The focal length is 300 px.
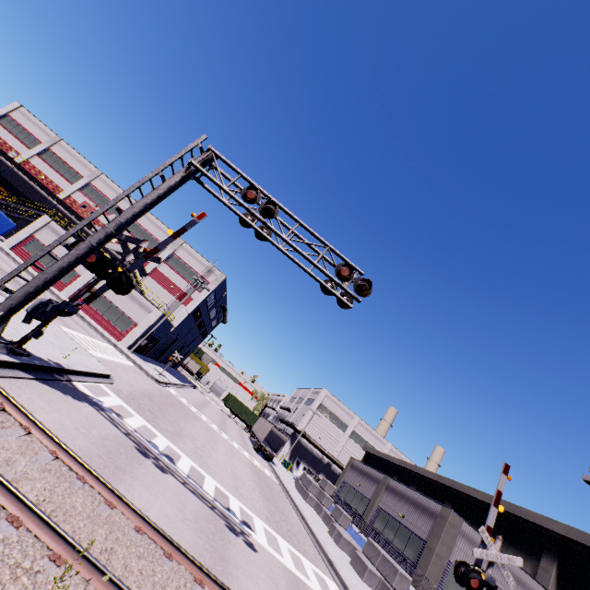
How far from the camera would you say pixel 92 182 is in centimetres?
4300

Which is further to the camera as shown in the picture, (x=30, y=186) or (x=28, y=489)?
(x=30, y=186)

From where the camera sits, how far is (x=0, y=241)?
32031mm

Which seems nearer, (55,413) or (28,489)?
(28,489)

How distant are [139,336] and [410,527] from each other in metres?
29.2

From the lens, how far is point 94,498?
5949mm

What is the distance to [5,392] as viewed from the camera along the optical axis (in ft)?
20.7

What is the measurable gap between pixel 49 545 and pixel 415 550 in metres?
24.0

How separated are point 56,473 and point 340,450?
5649 cm

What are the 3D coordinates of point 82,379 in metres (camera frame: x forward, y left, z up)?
(12.23, 8.81, -3.50)

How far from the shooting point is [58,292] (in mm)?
28922

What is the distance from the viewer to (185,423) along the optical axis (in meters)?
20.6

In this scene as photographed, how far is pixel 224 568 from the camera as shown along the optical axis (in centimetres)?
771

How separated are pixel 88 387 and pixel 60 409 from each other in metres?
3.95

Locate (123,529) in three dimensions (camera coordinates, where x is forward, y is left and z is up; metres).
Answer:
(5.77, 3.36, -4.59)

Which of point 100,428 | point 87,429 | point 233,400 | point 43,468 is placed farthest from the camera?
point 233,400

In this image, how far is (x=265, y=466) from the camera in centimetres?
3281

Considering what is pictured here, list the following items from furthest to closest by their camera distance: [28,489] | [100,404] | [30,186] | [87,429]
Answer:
[30,186]
[100,404]
[87,429]
[28,489]

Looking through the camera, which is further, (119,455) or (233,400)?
(233,400)

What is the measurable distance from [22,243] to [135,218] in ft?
104

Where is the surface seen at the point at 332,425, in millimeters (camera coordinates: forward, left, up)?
(55750, -7056, -24652)

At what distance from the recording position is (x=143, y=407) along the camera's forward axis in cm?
1581

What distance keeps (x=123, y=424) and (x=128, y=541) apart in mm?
6789
